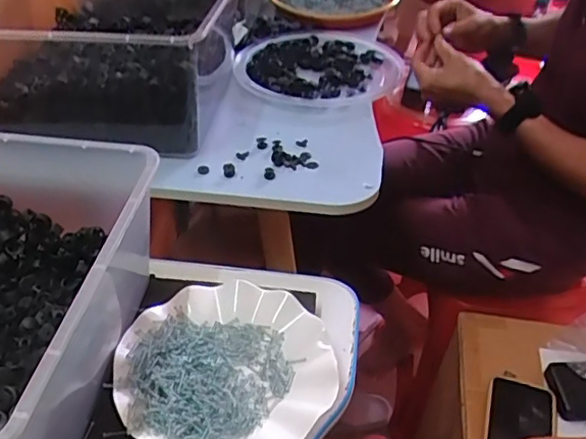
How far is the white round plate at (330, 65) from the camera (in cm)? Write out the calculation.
Opposite edges: (234, 69), (405, 69)
Real span ≈ 25.5 cm
Span in the image = 405 - 234 = 171 px
Focal length ≈ 580 px
Depth = focal length × real span / span in the image = 580 × 25.5 / 171 = 86.5 cm
